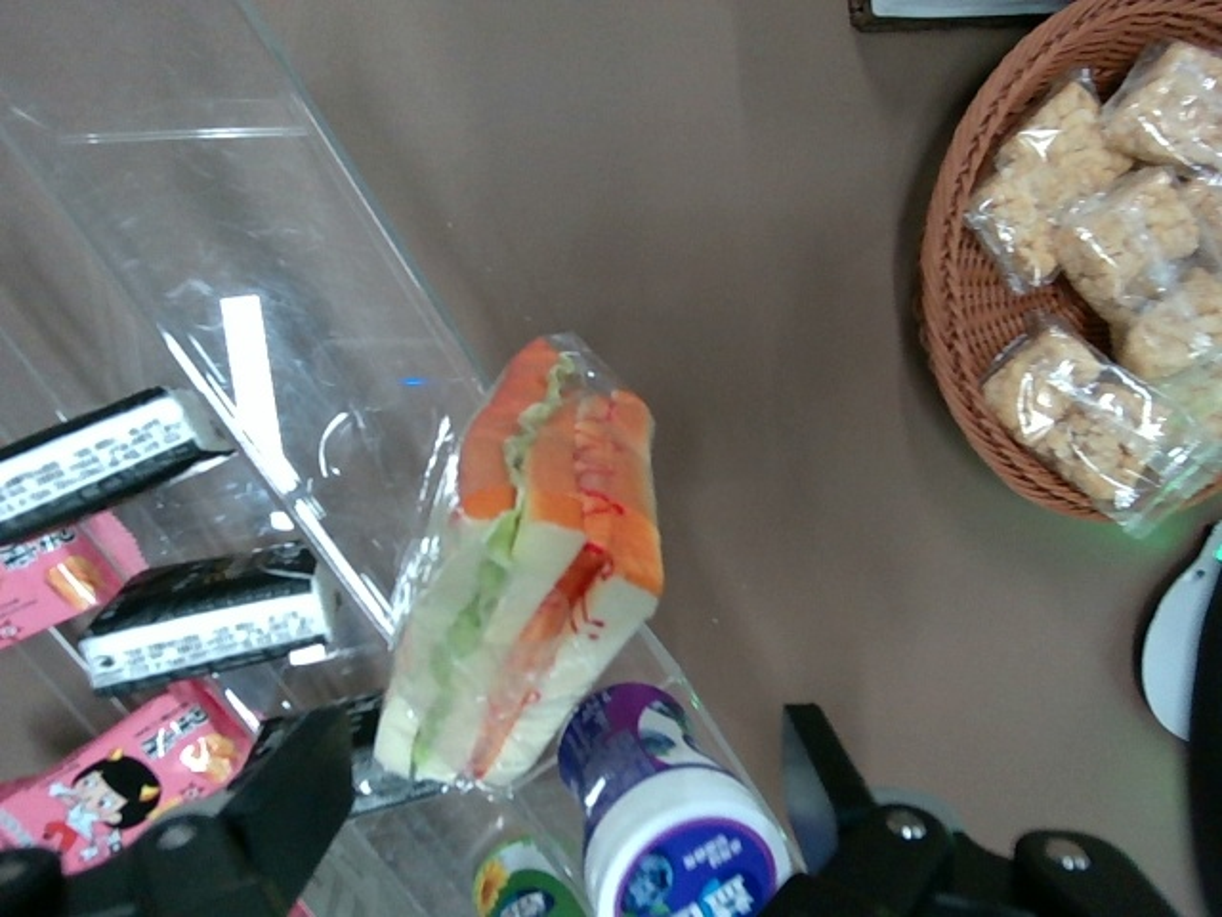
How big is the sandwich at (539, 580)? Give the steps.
Real size ~ 13.3 cm
Opposite edges: (473, 778), (608, 376)
Size in the image = sqrt((608 - 473)**2 + (778 - 376)**2) = 424 px
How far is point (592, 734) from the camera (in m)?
0.245
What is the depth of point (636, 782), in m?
0.205
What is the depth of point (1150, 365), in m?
0.395
